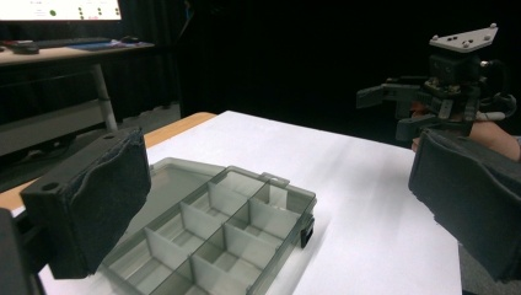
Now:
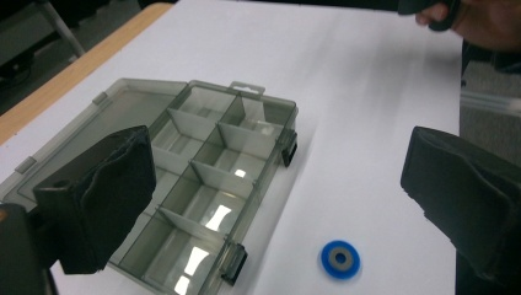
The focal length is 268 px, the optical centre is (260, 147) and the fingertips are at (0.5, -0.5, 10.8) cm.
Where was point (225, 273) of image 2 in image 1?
out of view
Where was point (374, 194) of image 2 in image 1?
[381, 284]
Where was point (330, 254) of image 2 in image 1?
out of view
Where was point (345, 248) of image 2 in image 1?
out of view
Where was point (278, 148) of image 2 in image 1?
[298, 226]
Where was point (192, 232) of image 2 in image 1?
[210, 290]
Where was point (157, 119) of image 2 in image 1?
[194, 192]
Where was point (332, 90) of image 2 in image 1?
[343, 195]
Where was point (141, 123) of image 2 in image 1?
[179, 194]
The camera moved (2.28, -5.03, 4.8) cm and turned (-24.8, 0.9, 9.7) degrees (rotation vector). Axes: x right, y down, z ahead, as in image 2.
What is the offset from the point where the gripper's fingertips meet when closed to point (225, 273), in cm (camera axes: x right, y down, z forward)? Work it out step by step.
Same point in image 1: out of view, so can't triangulate
Estimated depth ≈ 18.9 cm
Right of the camera = (x - centre x) * depth / focal length = (225 - 260) * 18.9 / 268 = -2.5 cm
Down from the camera = (y - centre y) * depth / focal length = (273 - 147) * 18.9 / 268 = 8.9 cm
Offset = (right, down, depth) - fingertips = (-2.5, 8.9, 18.9) - (0.5, -0.5, 10.8) = (-3.0, 9.4, 8.1) cm
Is that point where the fingertips would close? no
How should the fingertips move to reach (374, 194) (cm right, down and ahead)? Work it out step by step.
Same point in image 1: (381, 284)
Lens distortion: small
With the camera's turn undone = (381, 284) rotated by (24.8, -0.9, -9.7) degrees = (375, 139)
Shift in y = 139 - 194 = -55 px
Pixels from centre = 139 - 147 = -8 px
Depth = (focal length * move down - pixels from centre * move ahead) / shift = (268 * (-5.03) - (-8) * 4.8) / (-55) = (-1348.04 - (-38.4)) / (-55) = -1309.64 / (-55) = 23.8 cm
Right of the camera = (x - centre x) * depth / focal length = (374 - 260) * 23.8 / 268 = 10.1 cm
Down from the camera = (y - centre y) * depth / focal length = (194 - 147) * 23.8 / 268 = 4.2 cm
Offset = (right, down, depth) - fingertips = (10.1, 4.2, 23.8) - (0.5, -0.5, 10.8) = (9.6, 4.7, 13.0) cm
Is that point where the fingertips would close? no
